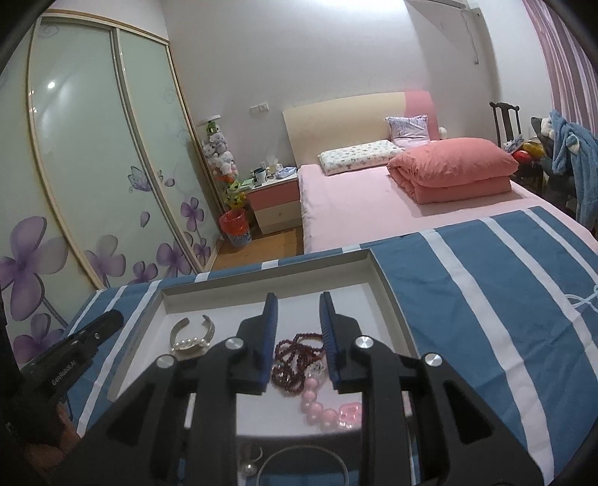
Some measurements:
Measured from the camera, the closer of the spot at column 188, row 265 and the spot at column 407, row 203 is the spot at column 407, row 203.
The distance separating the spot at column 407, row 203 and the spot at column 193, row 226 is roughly 1.55 m.
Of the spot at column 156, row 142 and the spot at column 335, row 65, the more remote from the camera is the spot at column 335, row 65.
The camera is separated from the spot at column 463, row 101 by 1.63 m.
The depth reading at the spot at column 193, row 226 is 1.71 m.
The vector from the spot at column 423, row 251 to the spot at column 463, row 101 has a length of 2.61 m.
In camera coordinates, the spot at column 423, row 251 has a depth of 0.29 m.
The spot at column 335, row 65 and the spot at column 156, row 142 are 1.65 m apart.
